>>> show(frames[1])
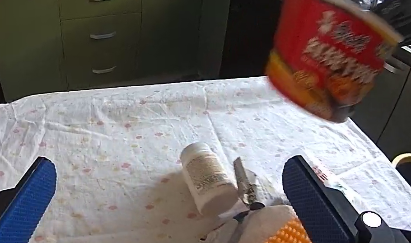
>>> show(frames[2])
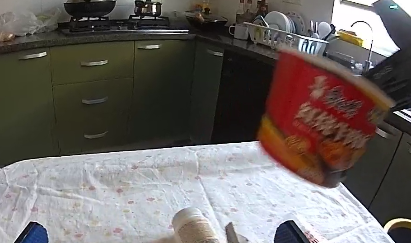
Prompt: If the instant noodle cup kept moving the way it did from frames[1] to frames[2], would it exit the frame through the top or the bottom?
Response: the bottom

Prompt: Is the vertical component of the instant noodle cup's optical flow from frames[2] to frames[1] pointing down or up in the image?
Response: up

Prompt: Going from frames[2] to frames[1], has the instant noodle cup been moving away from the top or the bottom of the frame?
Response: the bottom

